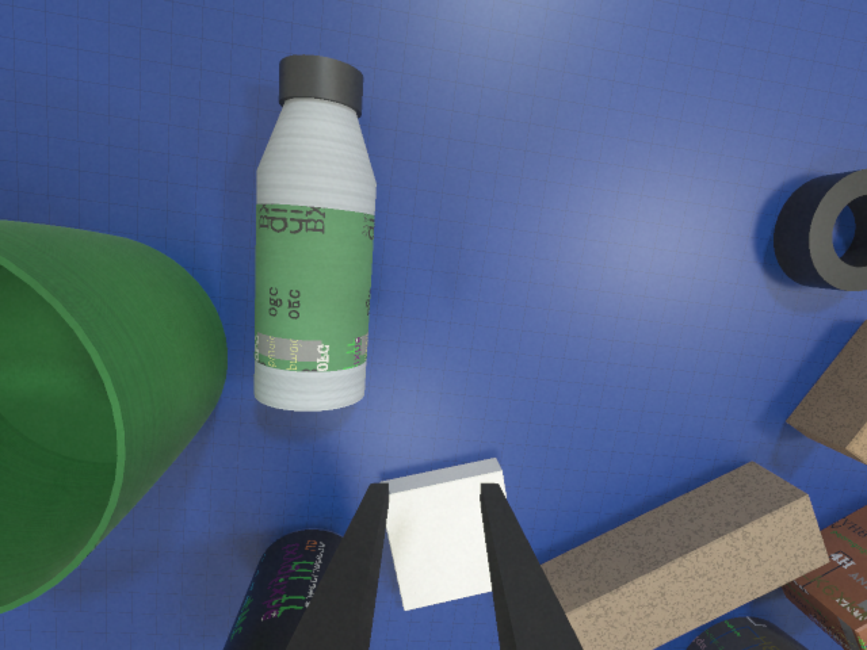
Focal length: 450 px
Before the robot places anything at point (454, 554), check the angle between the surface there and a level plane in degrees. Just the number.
0
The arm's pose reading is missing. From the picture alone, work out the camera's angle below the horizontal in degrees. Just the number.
78
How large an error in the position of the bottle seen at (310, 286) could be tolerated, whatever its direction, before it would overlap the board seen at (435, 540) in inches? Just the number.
2.1
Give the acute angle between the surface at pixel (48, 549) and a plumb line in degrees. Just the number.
1
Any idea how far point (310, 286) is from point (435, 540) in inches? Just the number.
5.4
